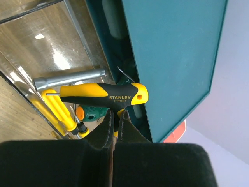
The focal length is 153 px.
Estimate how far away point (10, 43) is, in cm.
23.1
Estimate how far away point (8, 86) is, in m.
0.25
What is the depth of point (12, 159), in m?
0.03
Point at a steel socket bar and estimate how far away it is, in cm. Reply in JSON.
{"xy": [70, 79], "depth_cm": 21.2}
